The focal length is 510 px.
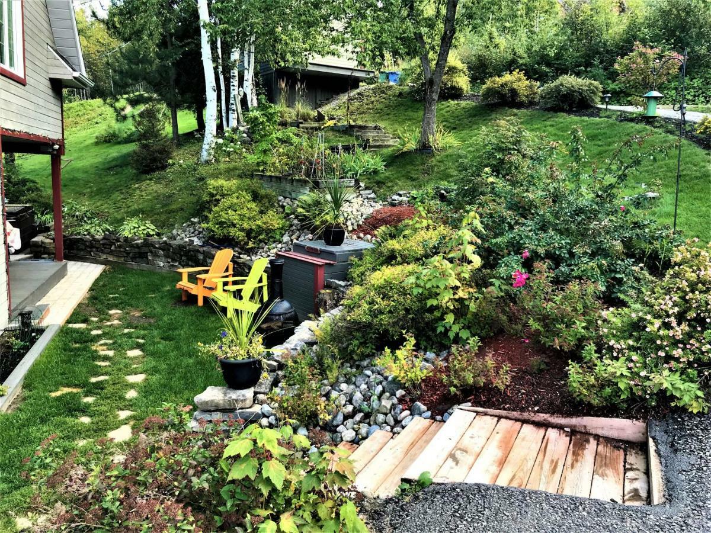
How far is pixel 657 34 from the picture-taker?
14219mm

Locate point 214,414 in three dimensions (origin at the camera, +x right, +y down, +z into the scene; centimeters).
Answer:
(-106, 111, 382)

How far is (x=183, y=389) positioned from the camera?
4.62m

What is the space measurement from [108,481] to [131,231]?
29.2ft

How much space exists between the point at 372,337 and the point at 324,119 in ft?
36.1

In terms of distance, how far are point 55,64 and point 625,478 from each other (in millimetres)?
10084

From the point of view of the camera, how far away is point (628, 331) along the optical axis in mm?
3322

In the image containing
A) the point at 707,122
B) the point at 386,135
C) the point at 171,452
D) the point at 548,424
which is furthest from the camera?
the point at 386,135

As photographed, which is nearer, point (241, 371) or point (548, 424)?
point (548, 424)

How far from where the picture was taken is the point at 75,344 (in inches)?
226

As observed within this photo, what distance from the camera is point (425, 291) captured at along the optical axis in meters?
4.09

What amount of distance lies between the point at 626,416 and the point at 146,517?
2539mm

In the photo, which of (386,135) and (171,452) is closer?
(171,452)

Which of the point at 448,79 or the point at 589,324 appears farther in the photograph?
the point at 448,79

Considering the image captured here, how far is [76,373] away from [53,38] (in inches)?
273

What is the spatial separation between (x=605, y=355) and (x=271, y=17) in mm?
10863

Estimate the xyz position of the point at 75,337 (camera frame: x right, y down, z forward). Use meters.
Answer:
(-3.26, 0.83, 5.89)

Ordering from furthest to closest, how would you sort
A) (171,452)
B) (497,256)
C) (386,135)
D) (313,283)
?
(386,135), (313,283), (497,256), (171,452)

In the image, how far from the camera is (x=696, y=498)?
2236 millimetres

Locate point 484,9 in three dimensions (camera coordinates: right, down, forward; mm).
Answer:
(2531, -5045, 9953)

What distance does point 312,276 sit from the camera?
624cm

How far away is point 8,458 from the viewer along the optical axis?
11.3 ft

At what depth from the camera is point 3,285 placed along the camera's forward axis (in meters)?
5.89
